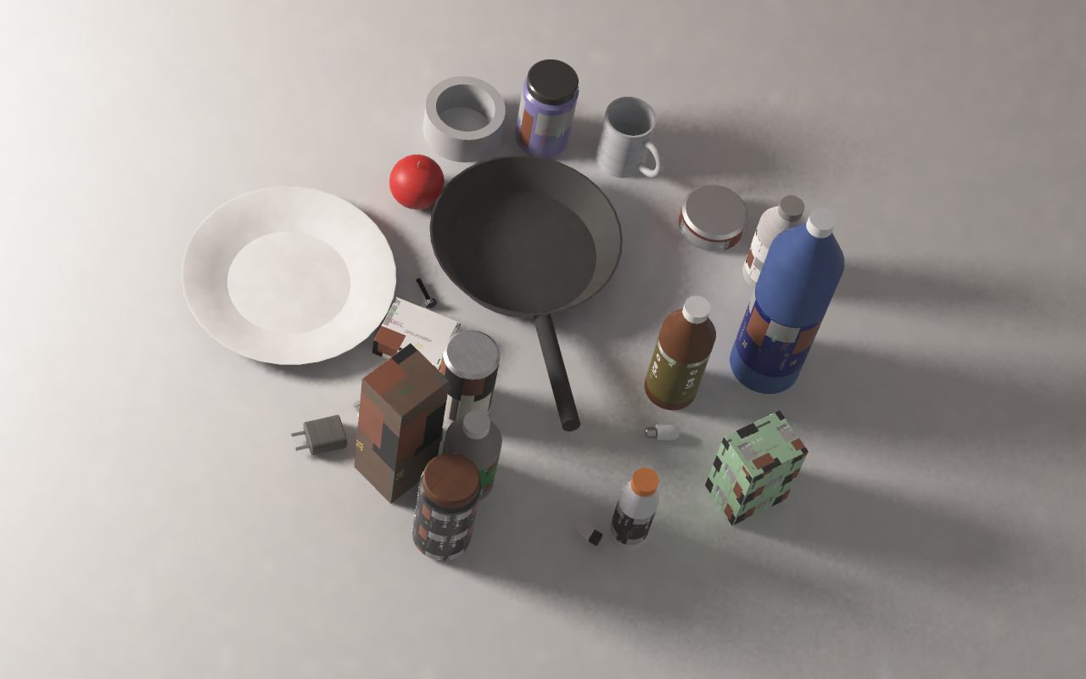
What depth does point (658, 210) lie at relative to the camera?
106.94 inches

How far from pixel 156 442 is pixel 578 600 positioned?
0.52 m

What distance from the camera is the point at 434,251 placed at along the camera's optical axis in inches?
101.86

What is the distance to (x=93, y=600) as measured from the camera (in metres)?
2.34

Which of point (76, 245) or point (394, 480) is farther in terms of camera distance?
point (76, 245)

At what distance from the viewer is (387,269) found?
259.5 centimetres

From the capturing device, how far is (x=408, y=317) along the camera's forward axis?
8.371 ft

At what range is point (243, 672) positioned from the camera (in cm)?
232.0

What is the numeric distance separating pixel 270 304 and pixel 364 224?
0.16 metres

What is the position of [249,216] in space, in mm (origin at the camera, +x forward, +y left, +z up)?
(2620, 363, 153)

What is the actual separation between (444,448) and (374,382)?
5.98 inches

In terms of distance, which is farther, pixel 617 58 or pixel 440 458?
pixel 617 58

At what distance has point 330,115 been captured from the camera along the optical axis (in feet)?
8.97

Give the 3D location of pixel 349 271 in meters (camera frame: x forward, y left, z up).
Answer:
(2.606, 0.237, 0.084)

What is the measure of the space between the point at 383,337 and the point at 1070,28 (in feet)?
3.65

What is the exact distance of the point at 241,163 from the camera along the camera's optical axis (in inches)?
105.40
